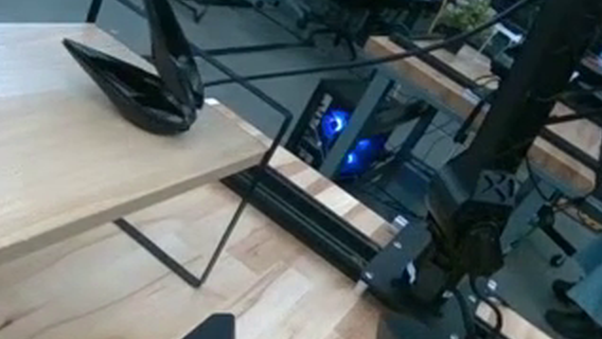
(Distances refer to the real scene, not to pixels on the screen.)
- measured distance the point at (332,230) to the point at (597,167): 143 centimetres.
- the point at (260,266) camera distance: 61 centimetres.
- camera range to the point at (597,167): 188 centimetres.
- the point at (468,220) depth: 60 centimetres.
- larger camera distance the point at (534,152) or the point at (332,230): The point at (534,152).
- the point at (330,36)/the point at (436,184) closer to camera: The point at (436,184).
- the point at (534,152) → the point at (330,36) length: 303 centimetres.
